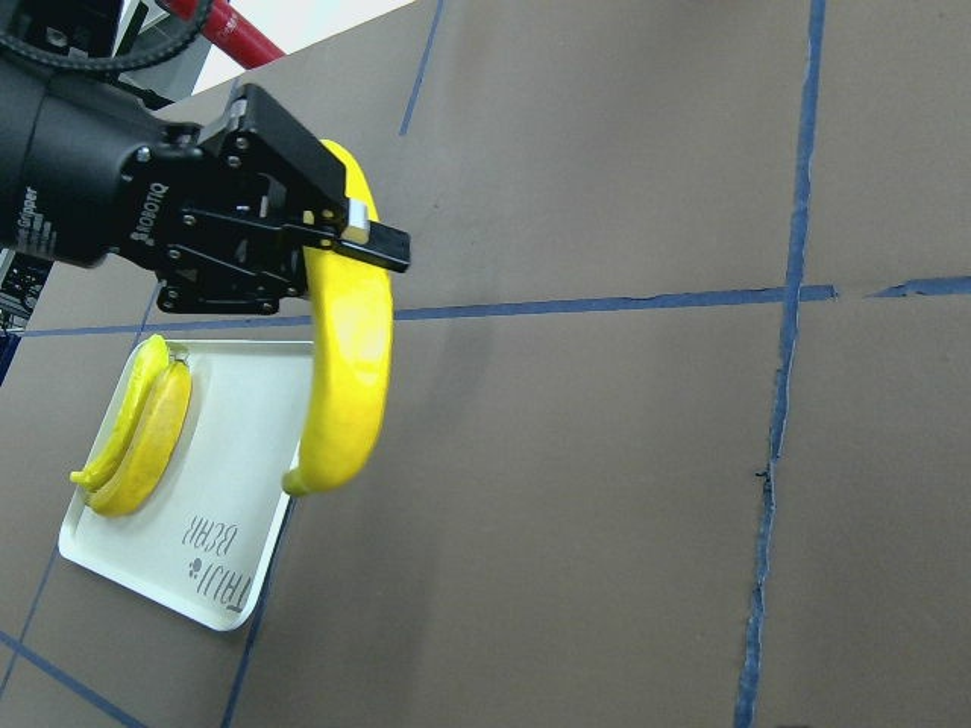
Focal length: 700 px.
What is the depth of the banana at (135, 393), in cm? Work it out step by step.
True size ≈ 18.3 cm
Opposite edges: (85, 487), (165, 340)
Size in pixels = sqrt((165 - 85)^2 + (487 - 340)^2) = 167 px
Distance from the camera = focal length * true size / size in pixels = 700 * 18.3 / 167 = 76.7 cm
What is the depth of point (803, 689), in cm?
34.7
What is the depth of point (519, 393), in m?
0.52
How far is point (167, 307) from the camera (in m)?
0.34
